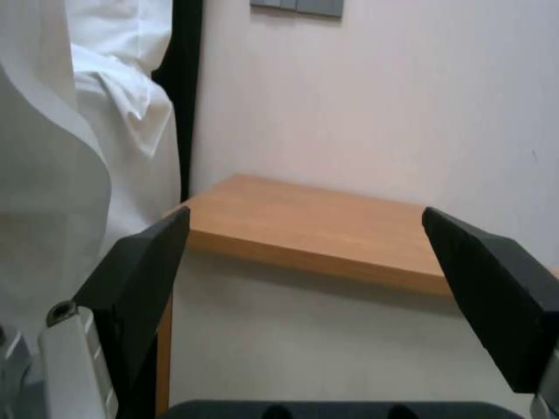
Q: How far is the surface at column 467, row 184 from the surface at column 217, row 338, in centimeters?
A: My estimate is 52.1 cm.
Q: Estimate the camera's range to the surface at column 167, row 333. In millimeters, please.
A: Its depth is about 272 mm.
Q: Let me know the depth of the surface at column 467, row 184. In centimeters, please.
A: The depth is 54.9 cm.
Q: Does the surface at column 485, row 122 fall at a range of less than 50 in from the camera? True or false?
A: true
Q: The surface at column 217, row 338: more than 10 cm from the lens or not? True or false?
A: true
